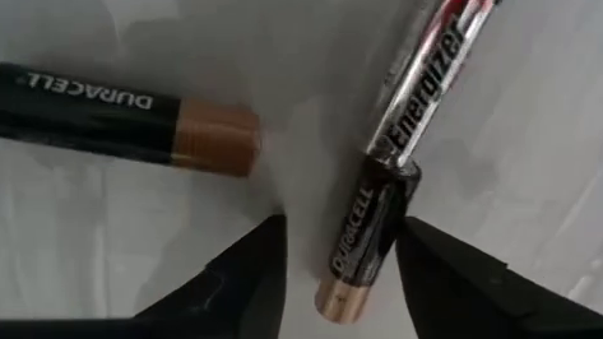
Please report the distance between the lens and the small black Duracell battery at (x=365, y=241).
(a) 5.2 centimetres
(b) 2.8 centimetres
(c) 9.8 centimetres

(c) 9.8 centimetres

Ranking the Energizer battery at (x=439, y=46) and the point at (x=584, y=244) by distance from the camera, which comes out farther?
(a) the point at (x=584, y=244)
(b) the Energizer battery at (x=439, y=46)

(a) the point at (x=584, y=244)

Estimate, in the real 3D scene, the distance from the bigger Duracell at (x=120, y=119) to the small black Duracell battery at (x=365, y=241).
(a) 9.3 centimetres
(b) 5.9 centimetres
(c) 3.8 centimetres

(b) 5.9 centimetres

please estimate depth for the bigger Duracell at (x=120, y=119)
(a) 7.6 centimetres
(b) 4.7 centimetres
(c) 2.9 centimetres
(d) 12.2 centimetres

(a) 7.6 centimetres

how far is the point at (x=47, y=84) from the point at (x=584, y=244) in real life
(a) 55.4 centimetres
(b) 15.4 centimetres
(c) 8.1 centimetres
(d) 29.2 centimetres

(b) 15.4 centimetres

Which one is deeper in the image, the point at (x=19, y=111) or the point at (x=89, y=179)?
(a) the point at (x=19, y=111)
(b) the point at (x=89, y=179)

(b) the point at (x=89, y=179)

